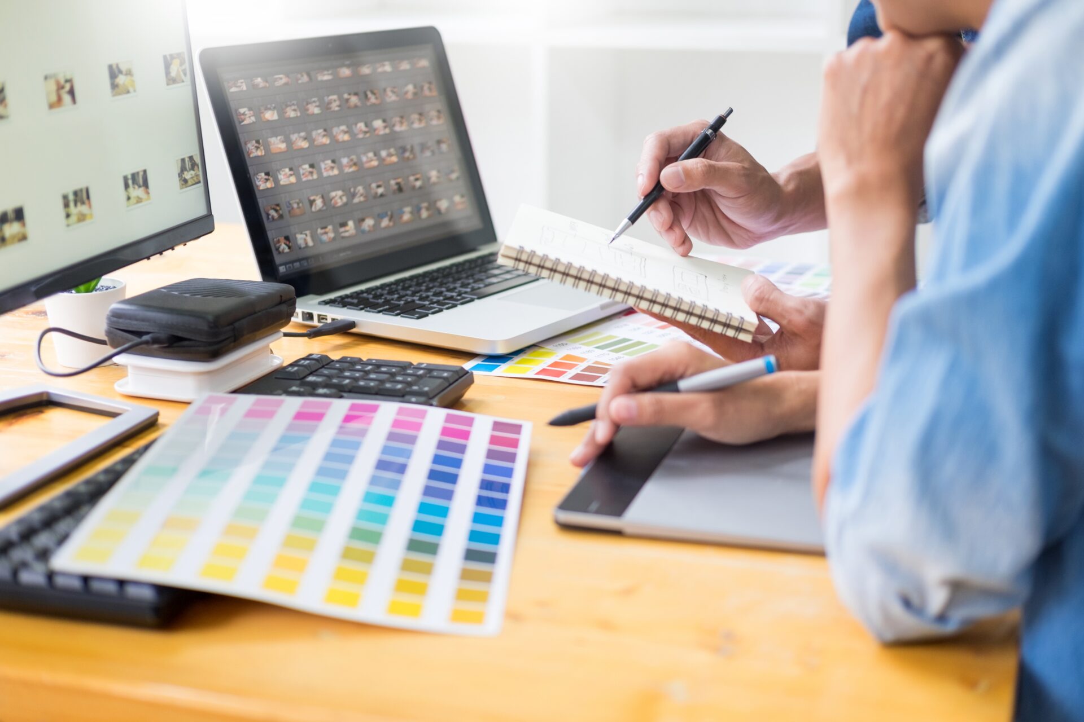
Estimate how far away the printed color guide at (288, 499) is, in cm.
87.0
